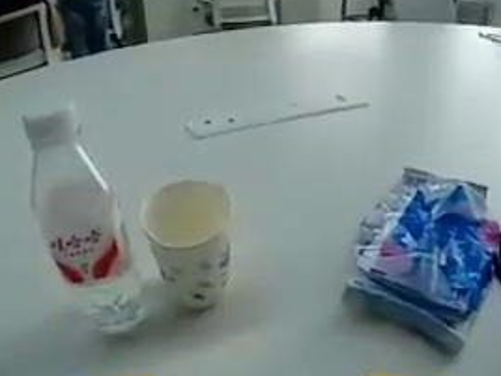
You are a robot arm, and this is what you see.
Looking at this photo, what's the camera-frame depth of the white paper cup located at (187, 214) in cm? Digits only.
29.8

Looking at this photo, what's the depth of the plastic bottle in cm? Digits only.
20.8

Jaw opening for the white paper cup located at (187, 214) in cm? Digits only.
5.3

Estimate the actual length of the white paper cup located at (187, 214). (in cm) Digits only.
9.3

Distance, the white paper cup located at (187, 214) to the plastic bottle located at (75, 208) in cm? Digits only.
10.3

